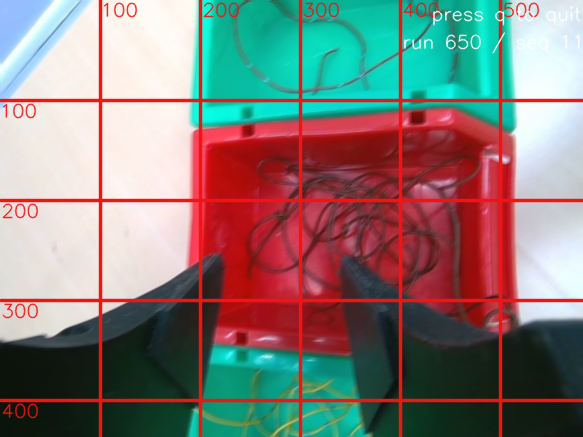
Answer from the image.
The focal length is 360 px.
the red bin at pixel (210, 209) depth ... 0.204 m
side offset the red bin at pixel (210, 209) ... left by 0.041 m
